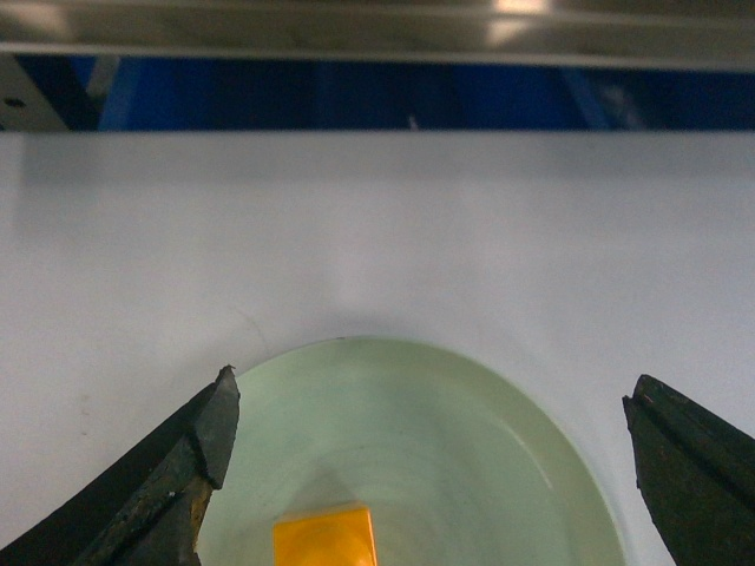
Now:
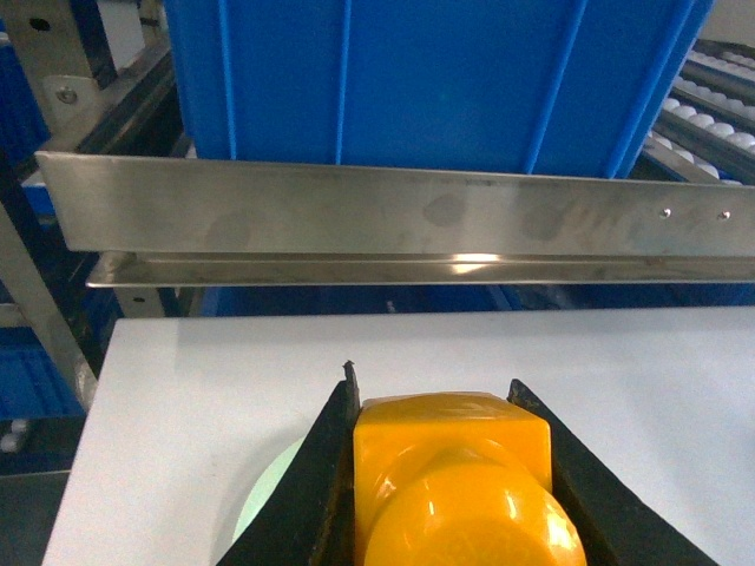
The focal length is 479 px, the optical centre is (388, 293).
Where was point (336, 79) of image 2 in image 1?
out of view
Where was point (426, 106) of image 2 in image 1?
out of view
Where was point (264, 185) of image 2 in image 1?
out of view
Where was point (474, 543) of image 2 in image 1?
moved
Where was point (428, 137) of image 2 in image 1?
out of view
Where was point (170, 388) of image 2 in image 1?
[7, 266]
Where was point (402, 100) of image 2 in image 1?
out of view
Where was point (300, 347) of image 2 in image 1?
[249, 191]
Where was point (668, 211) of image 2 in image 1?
out of view
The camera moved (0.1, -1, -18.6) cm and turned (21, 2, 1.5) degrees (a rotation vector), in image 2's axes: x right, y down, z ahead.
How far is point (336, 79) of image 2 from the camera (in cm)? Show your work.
In image 1: out of view, so can't triangulate
Depth by eye ≈ 27.9 cm
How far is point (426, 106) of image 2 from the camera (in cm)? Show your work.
In image 1: out of view, so can't triangulate
Depth by eye ≈ 29.9 cm
